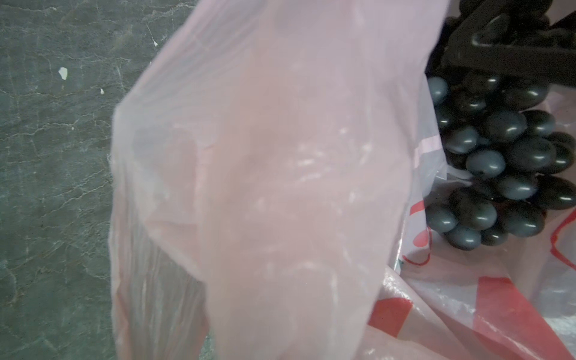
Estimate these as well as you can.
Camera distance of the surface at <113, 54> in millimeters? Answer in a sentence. The range from the camera to the surface at <113, 54> is 161 millimetres.
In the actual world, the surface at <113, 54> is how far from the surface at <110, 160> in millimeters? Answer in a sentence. The estimated distance from the surface at <110, 160> to the surface at <113, 54> is 82 millimetres.
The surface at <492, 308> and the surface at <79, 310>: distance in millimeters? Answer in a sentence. The distance from the surface at <492, 308> to the surface at <79, 310> is 224 millimetres.
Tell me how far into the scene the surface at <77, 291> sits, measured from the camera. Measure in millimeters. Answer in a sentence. In this image, the depth of the surface at <77, 291> is roughly 130 millimetres.
